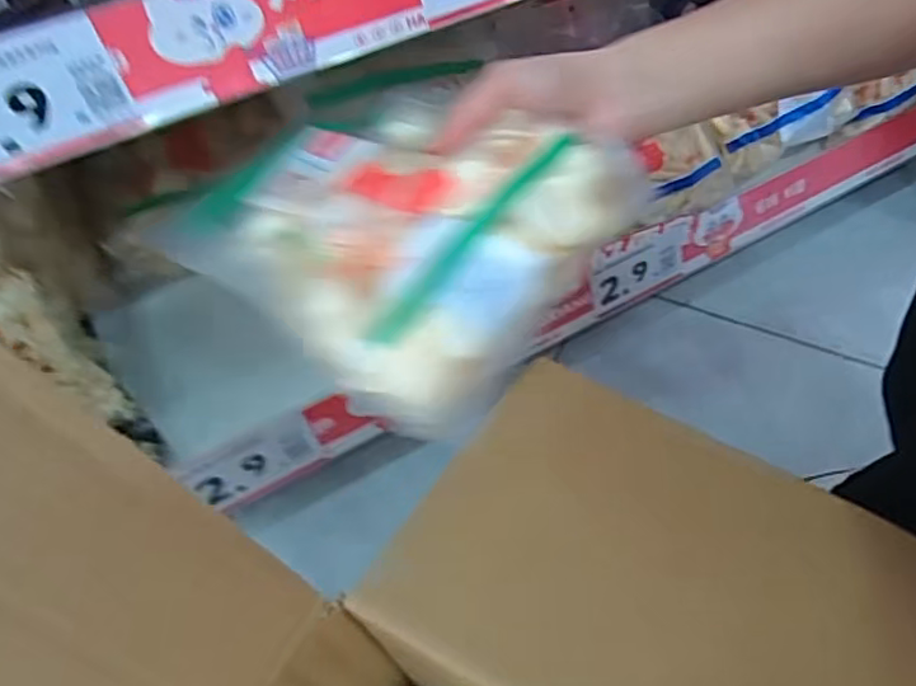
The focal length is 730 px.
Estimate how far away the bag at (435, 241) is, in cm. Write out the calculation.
Edges: (586, 136), (361, 411)
True span: about 18.7 cm
Span in pixels = sqrt((586 - 361)^2 + (411 - 136)^2) = 355 px
Depth = focal length * true span / span in pixels = 730 * 18.7 / 355 = 38.5 cm
